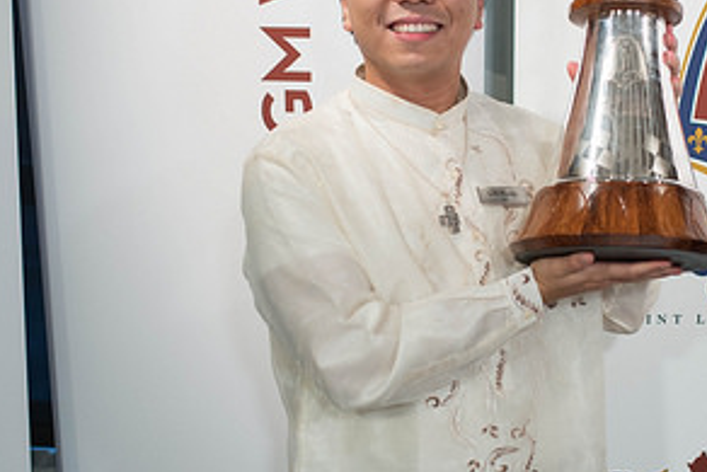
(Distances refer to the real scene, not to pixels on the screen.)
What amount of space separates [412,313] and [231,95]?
42.1 inches

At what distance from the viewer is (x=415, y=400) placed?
134 cm

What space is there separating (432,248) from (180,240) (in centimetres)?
103

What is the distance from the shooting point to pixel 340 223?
1.34 m

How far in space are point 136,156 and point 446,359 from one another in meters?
1.22

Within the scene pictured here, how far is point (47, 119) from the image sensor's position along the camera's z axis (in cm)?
223

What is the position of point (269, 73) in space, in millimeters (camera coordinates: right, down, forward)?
(-190, -378, 2113)

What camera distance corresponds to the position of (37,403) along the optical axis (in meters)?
2.80

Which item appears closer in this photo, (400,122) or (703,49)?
(400,122)

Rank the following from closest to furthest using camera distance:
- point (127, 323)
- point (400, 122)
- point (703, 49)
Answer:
point (400, 122) → point (703, 49) → point (127, 323)

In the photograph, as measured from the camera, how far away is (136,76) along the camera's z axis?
2178mm

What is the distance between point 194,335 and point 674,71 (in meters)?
1.39

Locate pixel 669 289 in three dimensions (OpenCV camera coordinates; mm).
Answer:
(729, 125, 2044)

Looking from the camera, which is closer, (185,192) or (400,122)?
(400,122)

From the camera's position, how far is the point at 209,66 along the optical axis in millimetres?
2141

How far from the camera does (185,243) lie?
2.23 m

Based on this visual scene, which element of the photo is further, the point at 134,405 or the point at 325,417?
the point at 134,405

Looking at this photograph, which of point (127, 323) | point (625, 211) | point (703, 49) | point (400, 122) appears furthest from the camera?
point (127, 323)

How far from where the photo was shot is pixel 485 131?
141 cm

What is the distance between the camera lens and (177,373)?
7.50ft

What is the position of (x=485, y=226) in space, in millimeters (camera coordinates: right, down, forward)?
(200, -15, 1358)

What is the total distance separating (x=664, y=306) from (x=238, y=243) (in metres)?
1.01

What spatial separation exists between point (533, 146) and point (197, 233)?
1.02m
